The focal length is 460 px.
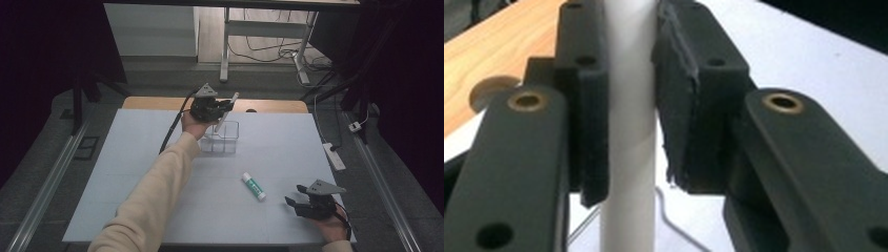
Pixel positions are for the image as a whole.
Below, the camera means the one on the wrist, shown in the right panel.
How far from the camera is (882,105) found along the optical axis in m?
0.396

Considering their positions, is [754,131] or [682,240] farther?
[682,240]

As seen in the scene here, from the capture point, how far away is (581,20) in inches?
4.05

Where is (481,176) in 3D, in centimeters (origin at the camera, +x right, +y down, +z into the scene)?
(-2.5, 0.7, 6.0)

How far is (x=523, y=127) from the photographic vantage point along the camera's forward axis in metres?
0.070

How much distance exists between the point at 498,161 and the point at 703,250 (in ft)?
0.747

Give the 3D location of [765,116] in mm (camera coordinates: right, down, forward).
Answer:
(16, -2, 79)

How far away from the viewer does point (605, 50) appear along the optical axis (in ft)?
0.304

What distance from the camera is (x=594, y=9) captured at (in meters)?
0.108

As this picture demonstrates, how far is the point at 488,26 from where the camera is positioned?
0.404 meters

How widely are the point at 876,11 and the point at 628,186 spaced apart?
876 millimetres

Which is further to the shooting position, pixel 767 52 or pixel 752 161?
pixel 767 52

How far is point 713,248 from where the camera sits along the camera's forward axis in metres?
0.279

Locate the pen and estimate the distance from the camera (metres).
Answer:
(628, 88), 0.113 metres

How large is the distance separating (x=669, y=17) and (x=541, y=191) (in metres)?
0.058

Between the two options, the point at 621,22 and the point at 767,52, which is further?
the point at 767,52

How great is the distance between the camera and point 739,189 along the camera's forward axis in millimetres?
87

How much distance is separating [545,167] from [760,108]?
0.038 m
